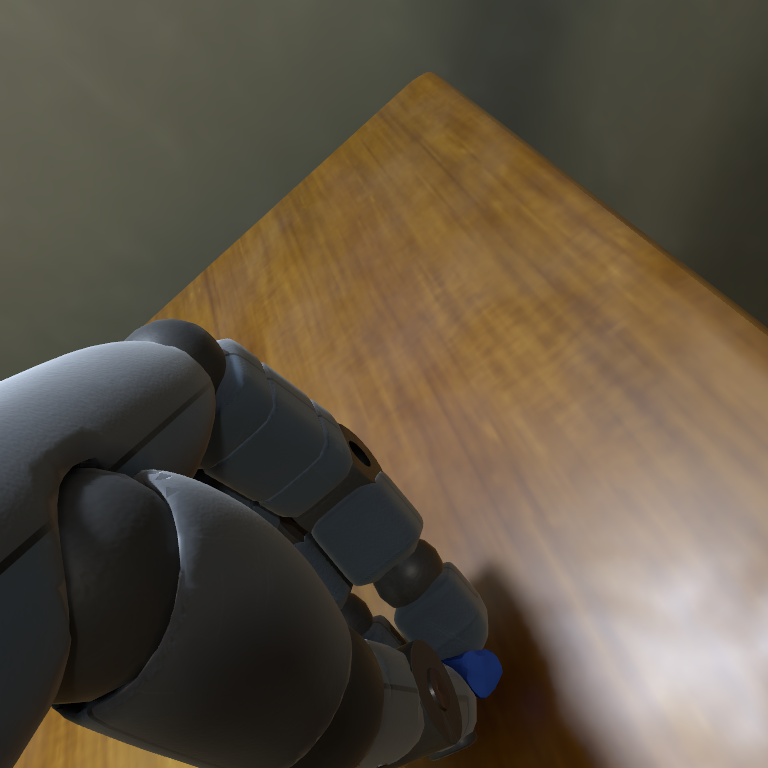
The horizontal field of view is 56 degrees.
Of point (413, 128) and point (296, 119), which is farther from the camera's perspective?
point (296, 119)

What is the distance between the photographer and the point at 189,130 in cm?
41.0

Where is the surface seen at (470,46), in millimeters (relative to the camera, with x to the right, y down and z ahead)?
(51, -199, 423)

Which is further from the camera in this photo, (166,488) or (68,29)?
(68,29)

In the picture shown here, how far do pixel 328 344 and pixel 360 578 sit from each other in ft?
0.44

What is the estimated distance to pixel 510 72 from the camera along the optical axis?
0.44m

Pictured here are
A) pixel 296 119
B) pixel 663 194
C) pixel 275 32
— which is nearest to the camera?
pixel 275 32

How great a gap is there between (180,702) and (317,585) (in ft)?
0.07

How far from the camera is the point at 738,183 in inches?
20.91

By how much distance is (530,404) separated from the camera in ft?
0.61

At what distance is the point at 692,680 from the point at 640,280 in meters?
0.10

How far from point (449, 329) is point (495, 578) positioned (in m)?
0.09

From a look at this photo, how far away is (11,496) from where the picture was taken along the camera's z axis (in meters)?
0.06

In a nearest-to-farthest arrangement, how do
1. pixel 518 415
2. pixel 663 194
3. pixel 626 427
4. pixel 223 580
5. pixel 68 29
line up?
pixel 223 580
pixel 626 427
pixel 518 415
pixel 68 29
pixel 663 194

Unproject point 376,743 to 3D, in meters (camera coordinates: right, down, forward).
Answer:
(-0.001, 0.051, 0.101)

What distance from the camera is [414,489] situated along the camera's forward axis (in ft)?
0.64

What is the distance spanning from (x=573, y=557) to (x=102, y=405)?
0.358 feet

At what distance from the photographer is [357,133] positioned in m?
0.35

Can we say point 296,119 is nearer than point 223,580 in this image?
No

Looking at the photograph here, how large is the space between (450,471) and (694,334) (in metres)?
0.07

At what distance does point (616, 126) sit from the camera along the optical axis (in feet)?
1.57

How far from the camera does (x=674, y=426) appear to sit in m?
0.16

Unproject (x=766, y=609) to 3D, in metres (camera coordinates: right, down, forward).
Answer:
(0.067, 0.040, 0.127)
